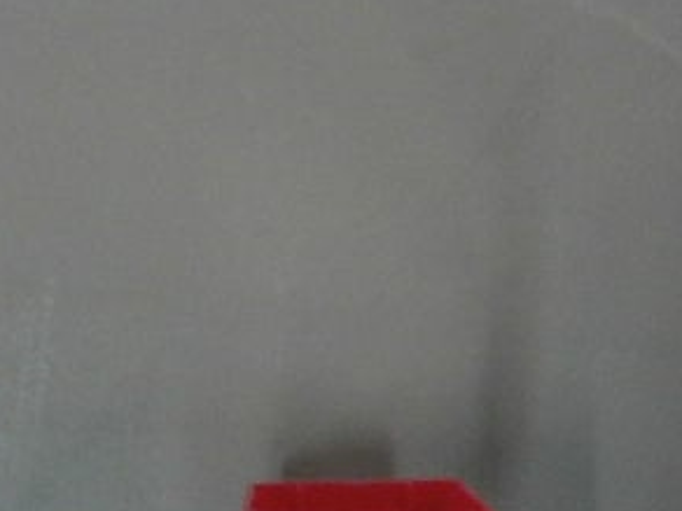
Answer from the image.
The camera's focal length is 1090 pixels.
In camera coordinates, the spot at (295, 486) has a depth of 15 centimeters.
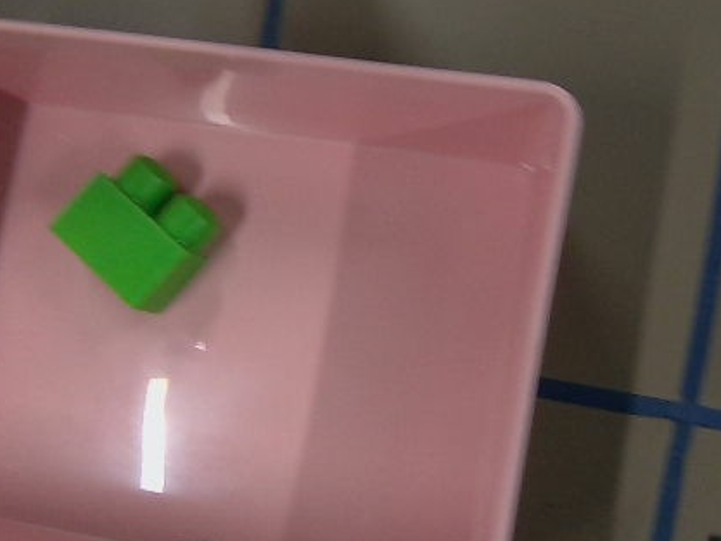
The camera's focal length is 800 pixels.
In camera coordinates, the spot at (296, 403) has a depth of 41 centimeters.
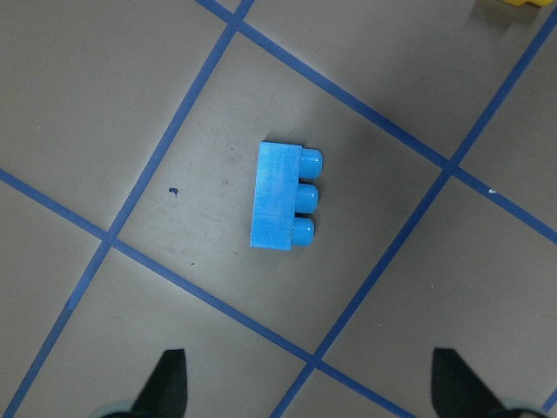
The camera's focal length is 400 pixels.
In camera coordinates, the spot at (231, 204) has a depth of 39 centimeters.
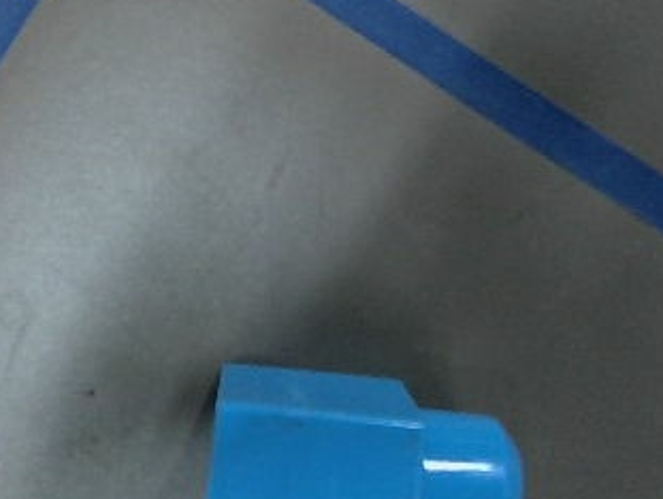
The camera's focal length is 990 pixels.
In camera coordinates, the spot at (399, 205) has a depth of 20 centimeters.
